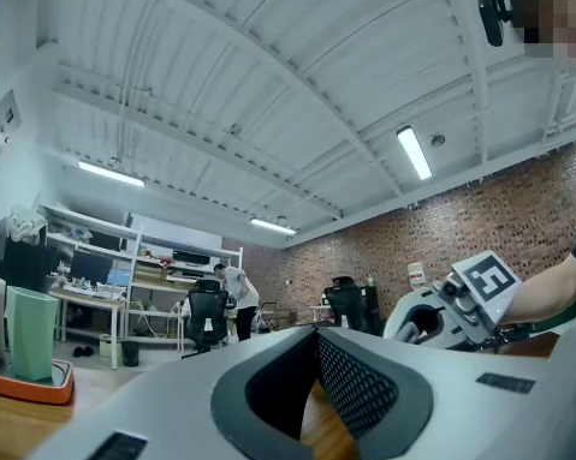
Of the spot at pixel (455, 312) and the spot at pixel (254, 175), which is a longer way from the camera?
the spot at pixel (254, 175)

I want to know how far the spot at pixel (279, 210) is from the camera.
4.30 metres

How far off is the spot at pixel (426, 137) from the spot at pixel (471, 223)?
1.74 metres

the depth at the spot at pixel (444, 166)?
2.51 metres

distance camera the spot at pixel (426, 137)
2.03 metres

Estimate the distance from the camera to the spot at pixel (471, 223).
2.18 metres

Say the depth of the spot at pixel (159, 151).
2.45 metres

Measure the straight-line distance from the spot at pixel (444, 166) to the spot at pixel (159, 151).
4.82 metres

